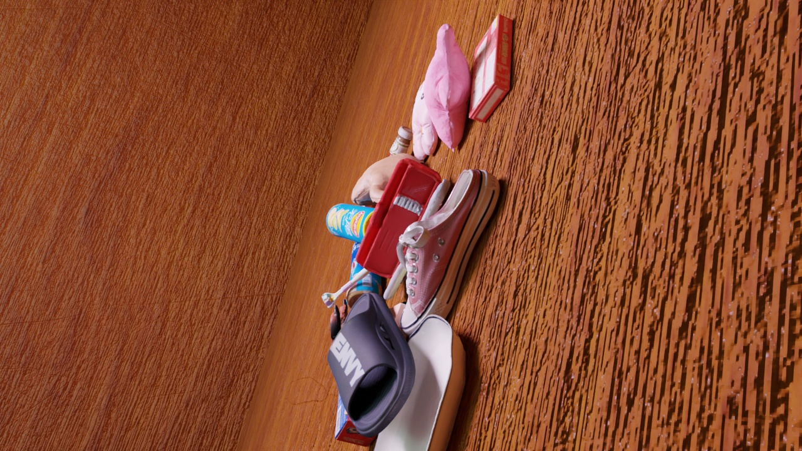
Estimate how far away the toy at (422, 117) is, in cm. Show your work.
Opposite edges: (421, 83), (426, 157)
Physical size ≈ 13.5 cm
Apparent size = √((426 - 421)² + (157 - 83)²) = 74 px
Focal length ≈ 570 px
Distance = focal length × physical size / apparent size = 570 × 13.5 / 74 = 104.0 cm
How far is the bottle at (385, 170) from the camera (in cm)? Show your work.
Opposite edges: (411, 130), (355, 203)
Physical size ≈ 19.2 cm
Apparent size = √((411 - 355)² + (203 - 130)²) = 92 px
Distance = focal length × physical size / apparent size = 570 × 19.2 / 92 = 119.0 cm
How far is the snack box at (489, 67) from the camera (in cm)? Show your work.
Opposite edges: (496, 16), (487, 117)
Physical size ≈ 14.7 cm
Apparent size = √((496 - 487)² + (117 - 16)²) = 101 px
Distance = focal length × physical size / apparent size = 570 × 14.7 / 101 = 83.0 cm
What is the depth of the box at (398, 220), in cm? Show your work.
Opposite edges: (424, 164), (367, 269)
Physical size ≈ 18.3 cm
Apparent size = √((424 - 367)² + (269 - 164)²) = 119 px
Distance = focal length × physical size / apparent size = 570 × 18.3 / 119 = 87.7 cm
